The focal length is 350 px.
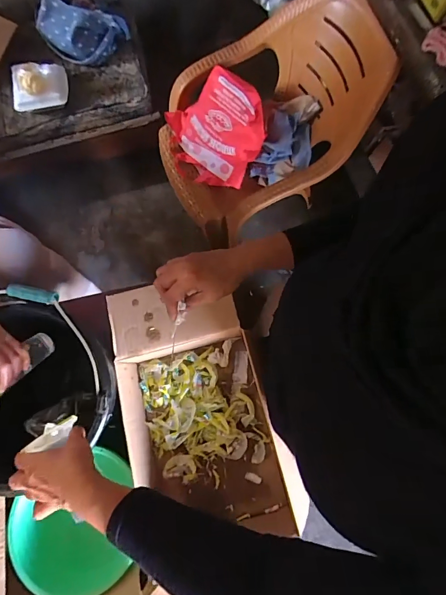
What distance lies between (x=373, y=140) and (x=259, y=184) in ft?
1.390

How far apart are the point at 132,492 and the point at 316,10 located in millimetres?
1312

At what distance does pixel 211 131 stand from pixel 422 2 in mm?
638

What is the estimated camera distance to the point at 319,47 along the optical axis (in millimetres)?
1065

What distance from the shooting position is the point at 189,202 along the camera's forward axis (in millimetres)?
1227

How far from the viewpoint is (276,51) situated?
3.641 feet

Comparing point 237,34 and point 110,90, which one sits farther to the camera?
point 237,34

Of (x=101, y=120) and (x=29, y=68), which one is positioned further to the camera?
(x=101, y=120)

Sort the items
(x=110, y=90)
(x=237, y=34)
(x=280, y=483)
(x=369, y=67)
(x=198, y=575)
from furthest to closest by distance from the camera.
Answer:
(x=237, y=34) > (x=110, y=90) > (x=369, y=67) > (x=280, y=483) > (x=198, y=575)

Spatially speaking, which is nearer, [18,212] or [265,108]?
[265,108]

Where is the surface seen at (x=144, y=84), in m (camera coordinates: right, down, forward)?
(-0.292, -0.792, 1.268)

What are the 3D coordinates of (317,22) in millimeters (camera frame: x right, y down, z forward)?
(293, -851, 1020)

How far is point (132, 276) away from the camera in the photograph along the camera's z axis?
1559 millimetres

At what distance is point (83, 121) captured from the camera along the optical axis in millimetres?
1267

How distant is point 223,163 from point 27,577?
111.4 centimetres

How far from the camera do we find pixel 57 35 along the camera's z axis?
118.8 centimetres

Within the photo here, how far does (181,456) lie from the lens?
710 millimetres

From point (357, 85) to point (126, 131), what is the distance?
2.740ft

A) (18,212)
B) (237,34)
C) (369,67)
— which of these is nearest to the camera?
(369,67)

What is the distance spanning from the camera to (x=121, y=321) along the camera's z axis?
0.654 meters

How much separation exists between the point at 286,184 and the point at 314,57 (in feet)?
1.478

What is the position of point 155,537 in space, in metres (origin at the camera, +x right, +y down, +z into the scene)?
(-0.066, 0.238, 0.364)

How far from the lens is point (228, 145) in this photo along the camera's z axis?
3.605 ft
